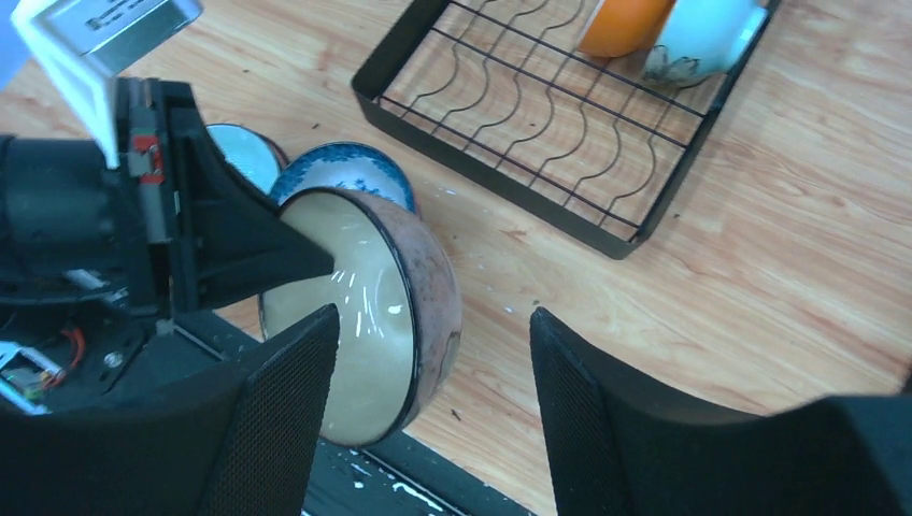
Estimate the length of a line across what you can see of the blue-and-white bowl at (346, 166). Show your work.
Real size ≈ 9.8 cm
Edge pixels: (283, 171), (407, 179)
Size in pixels = √((407 - 283)² + (179 - 171)²) = 124 px
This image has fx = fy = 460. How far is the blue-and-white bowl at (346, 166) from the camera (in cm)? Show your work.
Depth = focal length × real size / size in pixels = 460 × 9.8 / 124 = 36.4 cm
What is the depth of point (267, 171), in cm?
38.4
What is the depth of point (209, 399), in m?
0.075
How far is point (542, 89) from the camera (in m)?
0.467
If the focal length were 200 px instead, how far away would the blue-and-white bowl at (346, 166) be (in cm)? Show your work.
Depth = focal length × real size / size in pixels = 200 × 9.8 / 124 = 15.8 cm
